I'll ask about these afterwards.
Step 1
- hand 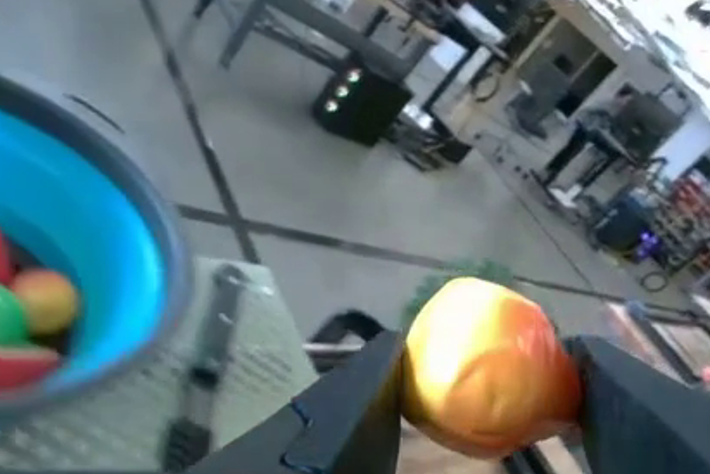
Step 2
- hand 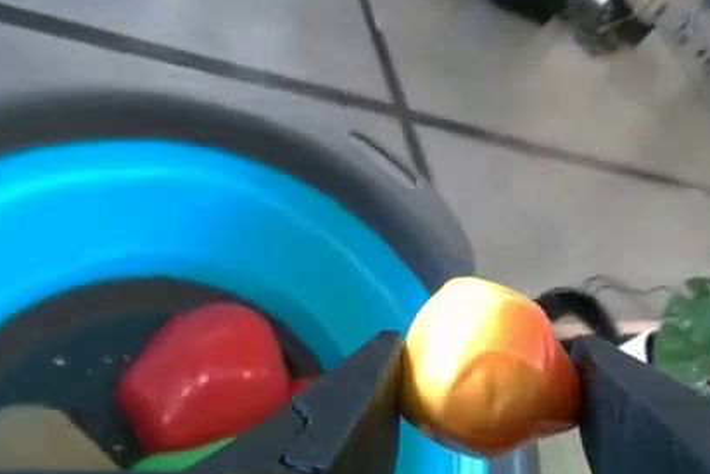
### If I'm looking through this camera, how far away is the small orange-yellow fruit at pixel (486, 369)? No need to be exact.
I'd estimate 0.09 m.

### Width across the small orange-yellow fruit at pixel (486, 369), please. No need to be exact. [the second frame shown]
Somewhere near 0.03 m.

